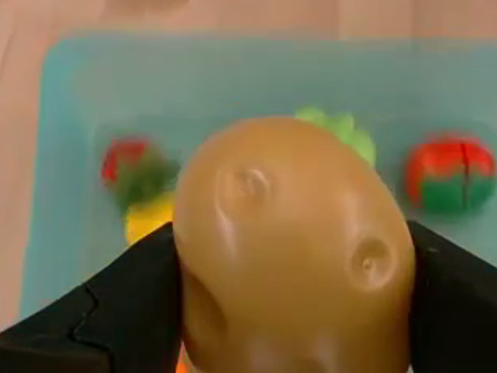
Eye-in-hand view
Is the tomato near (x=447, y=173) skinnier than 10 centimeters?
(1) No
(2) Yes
2

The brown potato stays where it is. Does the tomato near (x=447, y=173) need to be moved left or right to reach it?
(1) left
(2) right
1

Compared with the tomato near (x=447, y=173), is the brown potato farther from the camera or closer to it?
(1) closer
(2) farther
1

